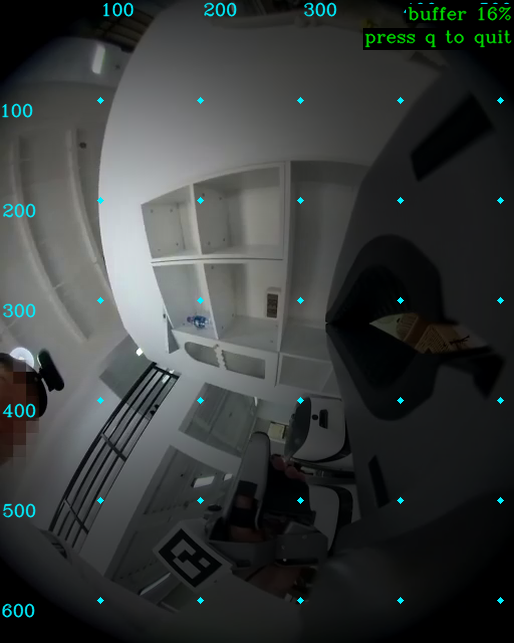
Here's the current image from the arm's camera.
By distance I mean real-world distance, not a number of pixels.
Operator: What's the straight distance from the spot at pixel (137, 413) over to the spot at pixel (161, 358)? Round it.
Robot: 1.1 m.
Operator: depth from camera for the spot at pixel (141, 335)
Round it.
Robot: 1.8 m.
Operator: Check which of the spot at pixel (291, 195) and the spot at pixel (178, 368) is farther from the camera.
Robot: The spot at pixel (178, 368).
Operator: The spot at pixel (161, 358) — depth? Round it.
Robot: 2.1 m.
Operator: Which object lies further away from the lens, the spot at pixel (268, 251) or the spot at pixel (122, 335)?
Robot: The spot at pixel (122, 335).
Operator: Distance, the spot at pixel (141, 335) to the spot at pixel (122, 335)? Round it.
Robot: 2.0 m.
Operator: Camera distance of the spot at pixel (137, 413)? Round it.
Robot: 1.9 m.
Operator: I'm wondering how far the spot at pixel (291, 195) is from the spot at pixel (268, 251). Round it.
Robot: 0.2 m.
